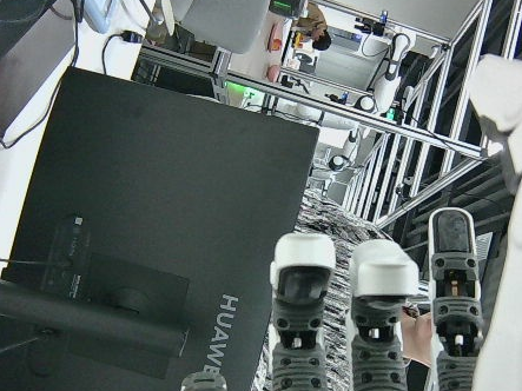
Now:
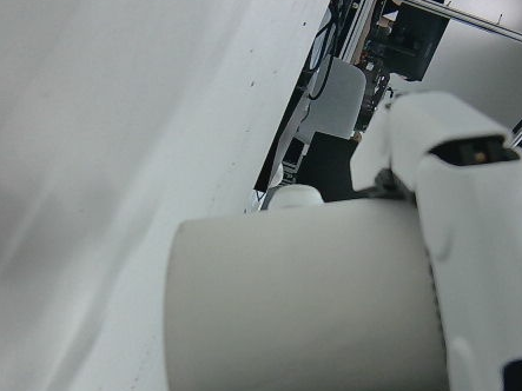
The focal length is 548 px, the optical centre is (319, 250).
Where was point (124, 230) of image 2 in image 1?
out of view
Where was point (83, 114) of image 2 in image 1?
out of view
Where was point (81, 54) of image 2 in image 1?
out of view
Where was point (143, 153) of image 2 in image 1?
out of view
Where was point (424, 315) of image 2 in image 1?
out of view
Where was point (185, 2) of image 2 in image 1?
out of view
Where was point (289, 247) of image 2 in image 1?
out of view
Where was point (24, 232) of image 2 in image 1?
out of view
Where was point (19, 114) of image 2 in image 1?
out of view
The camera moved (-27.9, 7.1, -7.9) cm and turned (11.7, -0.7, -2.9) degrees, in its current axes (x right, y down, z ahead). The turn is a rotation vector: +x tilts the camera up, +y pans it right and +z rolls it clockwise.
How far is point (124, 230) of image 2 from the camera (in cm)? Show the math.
Same point in image 1: out of view, so can't triangulate
Depth by eye ≈ 24.3 cm
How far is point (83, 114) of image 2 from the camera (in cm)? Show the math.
Same point in image 1: out of view, so can't triangulate
Depth by eye ≈ 17.4 cm
